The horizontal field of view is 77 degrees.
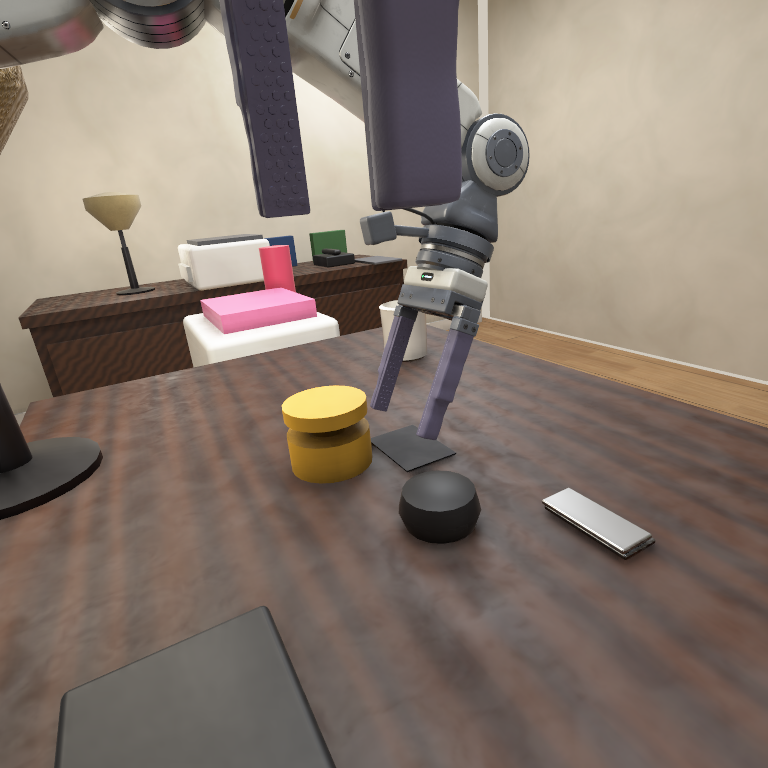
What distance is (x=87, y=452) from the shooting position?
0.649m

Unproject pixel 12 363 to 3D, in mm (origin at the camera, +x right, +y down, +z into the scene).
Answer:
(-2107, -116, 2733)

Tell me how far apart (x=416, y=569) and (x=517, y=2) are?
4.176 meters

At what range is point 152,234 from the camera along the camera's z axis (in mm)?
2892

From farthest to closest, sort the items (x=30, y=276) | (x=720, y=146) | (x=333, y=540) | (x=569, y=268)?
1. (x=569, y=268)
2. (x=30, y=276)
3. (x=720, y=146)
4. (x=333, y=540)

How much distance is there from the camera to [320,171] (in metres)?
3.266

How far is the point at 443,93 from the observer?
9.2 cm

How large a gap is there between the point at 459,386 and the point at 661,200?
107.70 inches

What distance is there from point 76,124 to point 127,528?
2.935m

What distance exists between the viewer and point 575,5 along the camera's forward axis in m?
2.996

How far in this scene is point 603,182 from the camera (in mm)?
3114

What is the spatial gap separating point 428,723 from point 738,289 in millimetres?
3038

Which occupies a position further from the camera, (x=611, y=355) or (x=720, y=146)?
(x=611, y=355)

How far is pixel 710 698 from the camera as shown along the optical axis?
0.290m

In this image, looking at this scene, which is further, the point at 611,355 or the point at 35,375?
the point at 611,355

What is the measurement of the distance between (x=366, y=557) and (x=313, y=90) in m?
3.397

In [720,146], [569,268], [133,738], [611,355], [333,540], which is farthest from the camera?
[569,268]

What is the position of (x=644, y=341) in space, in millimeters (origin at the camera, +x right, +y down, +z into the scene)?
(1690, -276, 3128)

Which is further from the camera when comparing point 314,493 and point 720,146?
point 720,146

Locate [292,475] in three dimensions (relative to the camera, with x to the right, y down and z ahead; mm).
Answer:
(-109, 109, 576)

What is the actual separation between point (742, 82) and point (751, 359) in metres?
1.381

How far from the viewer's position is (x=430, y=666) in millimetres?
325

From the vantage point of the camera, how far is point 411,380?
846 millimetres
